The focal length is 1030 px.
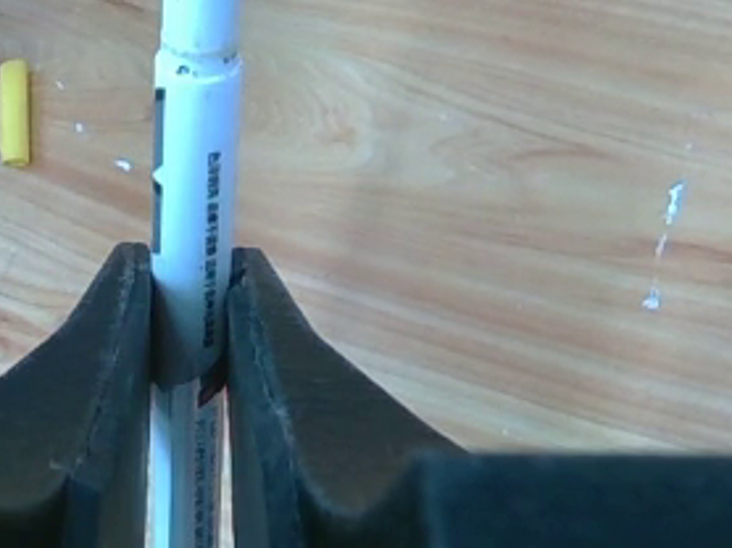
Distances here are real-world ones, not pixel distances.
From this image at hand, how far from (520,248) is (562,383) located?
4.4 cm

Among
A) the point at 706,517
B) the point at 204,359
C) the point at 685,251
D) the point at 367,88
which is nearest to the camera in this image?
the point at 706,517

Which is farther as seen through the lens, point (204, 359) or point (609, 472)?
point (204, 359)

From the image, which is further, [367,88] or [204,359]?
[367,88]

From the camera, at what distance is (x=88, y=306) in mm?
117

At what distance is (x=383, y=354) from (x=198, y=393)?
216 millimetres

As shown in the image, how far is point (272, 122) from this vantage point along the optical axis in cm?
37.0

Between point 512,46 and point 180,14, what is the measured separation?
0.872 feet

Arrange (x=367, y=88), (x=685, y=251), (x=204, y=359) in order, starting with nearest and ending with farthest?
(x=204, y=359) < (x=685, y=251) < (x=367, y=88)

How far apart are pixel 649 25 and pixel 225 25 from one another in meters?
0.271

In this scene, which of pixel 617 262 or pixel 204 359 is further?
pixel 617 262

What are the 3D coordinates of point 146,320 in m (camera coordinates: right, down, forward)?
(-0.025, 0.005, 0.118)

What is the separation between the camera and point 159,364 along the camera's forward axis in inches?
5.14

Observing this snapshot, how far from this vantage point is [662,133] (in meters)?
0.342

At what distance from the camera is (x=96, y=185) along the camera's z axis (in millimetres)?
379

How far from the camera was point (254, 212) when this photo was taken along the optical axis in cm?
36.5

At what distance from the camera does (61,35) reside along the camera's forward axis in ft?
1.295

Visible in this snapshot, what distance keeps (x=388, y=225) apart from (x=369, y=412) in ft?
0.868

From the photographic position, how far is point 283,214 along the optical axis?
0.363 metres

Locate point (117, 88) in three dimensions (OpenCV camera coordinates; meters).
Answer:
(-0.096, -0.072, 0.385)

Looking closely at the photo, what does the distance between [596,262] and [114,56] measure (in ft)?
0.635

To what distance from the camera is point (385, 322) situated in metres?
0.349

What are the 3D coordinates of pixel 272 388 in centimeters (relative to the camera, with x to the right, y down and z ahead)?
(-0.9, 1.0, 9.5)
